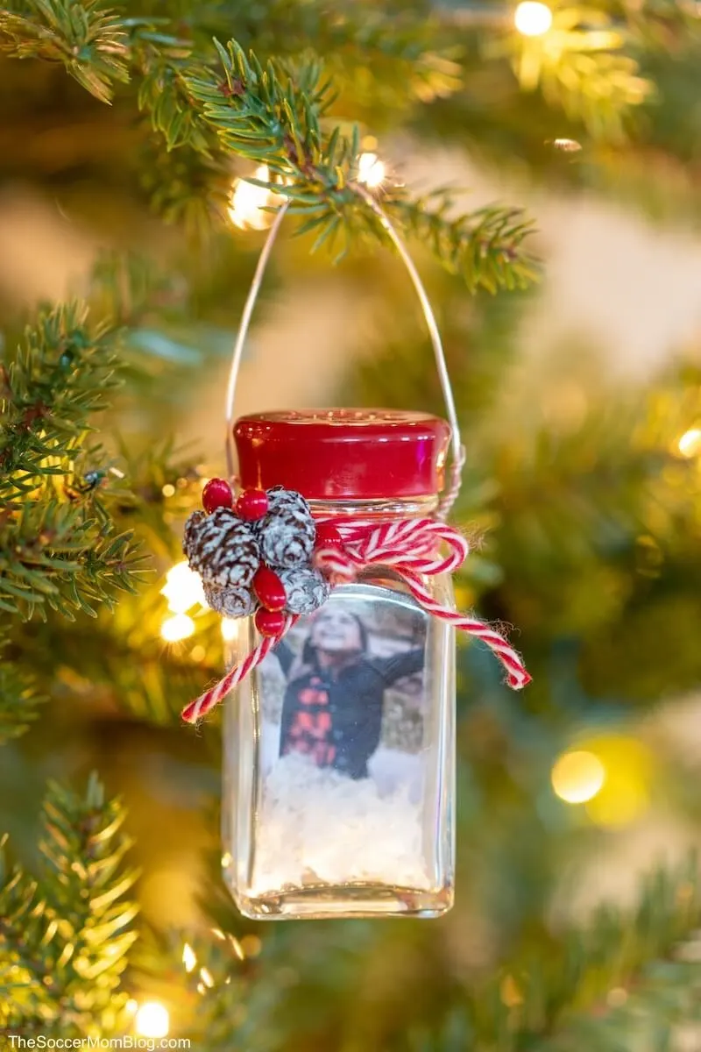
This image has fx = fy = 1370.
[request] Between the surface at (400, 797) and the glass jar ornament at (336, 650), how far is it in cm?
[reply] 3.4cm.
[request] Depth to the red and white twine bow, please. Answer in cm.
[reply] 27.2cm.
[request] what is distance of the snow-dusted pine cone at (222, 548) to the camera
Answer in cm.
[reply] 25.9cm.
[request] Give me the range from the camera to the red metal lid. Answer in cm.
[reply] 26.7cm.
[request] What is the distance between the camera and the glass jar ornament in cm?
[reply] 27.8cm.
